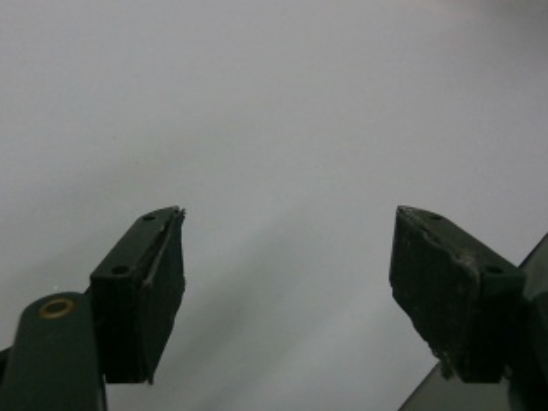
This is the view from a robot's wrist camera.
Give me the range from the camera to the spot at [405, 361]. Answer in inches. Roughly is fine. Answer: 6 in
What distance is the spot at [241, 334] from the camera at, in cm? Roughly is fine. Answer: 14 cm
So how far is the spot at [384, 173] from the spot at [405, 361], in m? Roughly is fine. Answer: 0.09 m
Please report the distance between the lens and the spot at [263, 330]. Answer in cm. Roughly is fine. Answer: 14 cm
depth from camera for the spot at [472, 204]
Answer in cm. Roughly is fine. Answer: 20 cm
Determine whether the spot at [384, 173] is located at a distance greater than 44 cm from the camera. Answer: no
